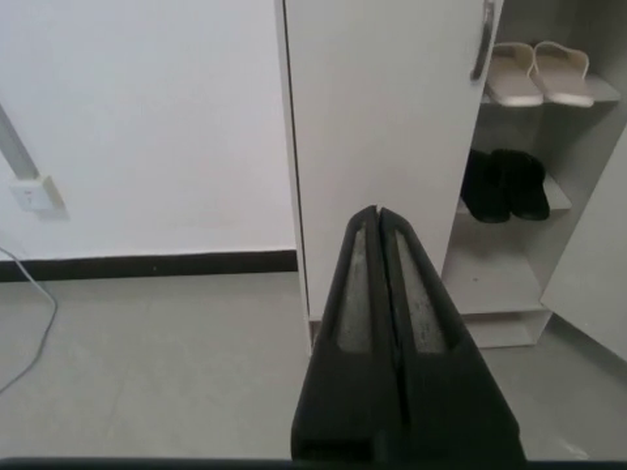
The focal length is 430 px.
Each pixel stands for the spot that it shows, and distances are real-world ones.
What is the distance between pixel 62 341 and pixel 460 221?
38.77 inches

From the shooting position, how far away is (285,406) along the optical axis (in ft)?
2.914

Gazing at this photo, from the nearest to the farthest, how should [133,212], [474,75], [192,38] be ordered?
[474,75] → [192,38] → [133,212]

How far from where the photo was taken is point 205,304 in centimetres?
108.2

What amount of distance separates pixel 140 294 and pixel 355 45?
866 mm

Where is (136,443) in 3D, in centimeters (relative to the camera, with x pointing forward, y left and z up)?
(85.2, 34.3, -40.6)

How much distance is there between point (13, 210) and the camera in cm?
102.5

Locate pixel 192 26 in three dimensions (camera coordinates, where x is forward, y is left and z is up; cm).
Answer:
(76.8, 21.0, 36.4)

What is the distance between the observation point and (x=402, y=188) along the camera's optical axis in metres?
0.645

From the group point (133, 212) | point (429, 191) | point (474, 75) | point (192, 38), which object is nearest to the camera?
point (474, 75)

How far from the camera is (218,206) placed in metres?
1.020

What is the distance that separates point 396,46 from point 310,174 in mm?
204

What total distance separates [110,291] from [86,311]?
0.229 feet

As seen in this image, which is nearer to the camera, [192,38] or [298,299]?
[192,38]

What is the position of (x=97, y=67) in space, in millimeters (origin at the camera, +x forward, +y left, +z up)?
(815, 394, 307)

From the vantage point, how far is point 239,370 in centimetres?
95.2

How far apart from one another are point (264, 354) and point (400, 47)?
28.14 inches

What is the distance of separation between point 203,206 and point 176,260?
0.185 metres

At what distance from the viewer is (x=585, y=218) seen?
703 mm

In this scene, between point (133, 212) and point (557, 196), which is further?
point (133, 212)

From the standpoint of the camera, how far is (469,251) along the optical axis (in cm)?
97.9

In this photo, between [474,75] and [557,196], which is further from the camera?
[557,196]

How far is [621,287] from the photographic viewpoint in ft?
2.311
